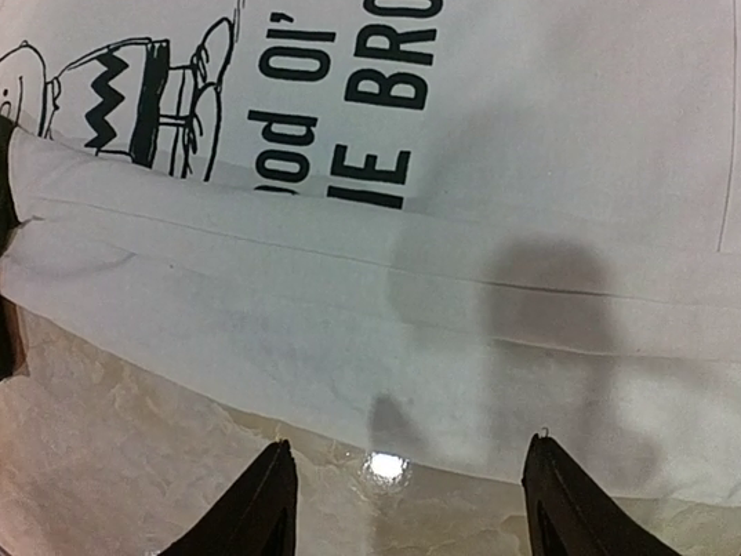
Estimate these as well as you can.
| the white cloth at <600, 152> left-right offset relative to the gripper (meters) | right 0.067 |
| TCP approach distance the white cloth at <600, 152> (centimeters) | 8.6 |
